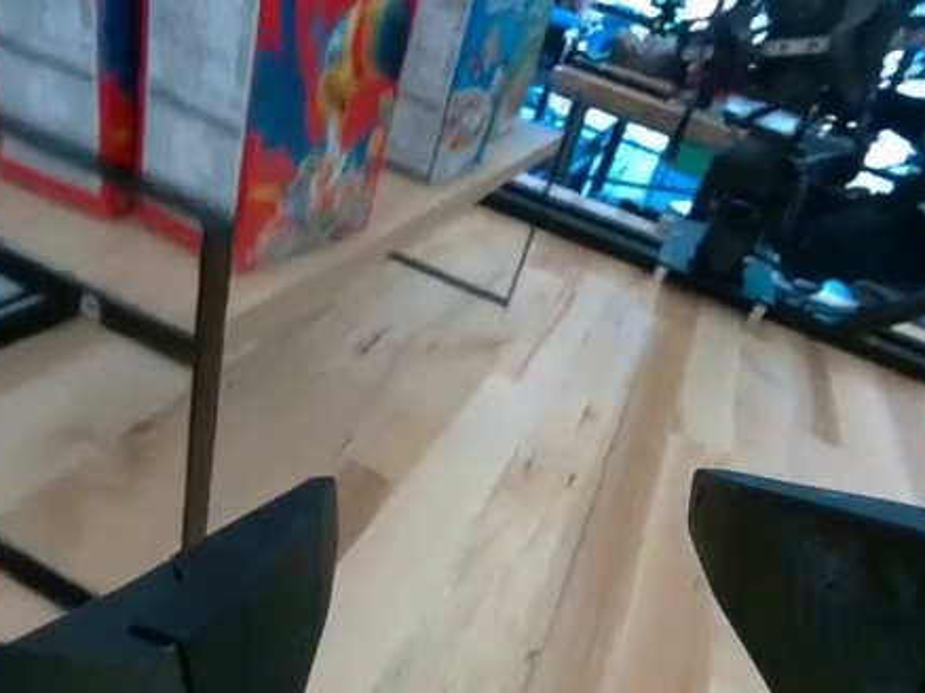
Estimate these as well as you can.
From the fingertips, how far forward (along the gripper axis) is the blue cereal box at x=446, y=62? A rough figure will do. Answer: ~23 centimeters
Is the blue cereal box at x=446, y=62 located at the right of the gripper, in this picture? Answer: No
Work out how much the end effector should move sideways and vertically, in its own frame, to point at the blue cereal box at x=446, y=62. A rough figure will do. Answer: Left by 1 centimeter; up by 9 centimeters
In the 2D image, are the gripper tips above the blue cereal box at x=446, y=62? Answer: No
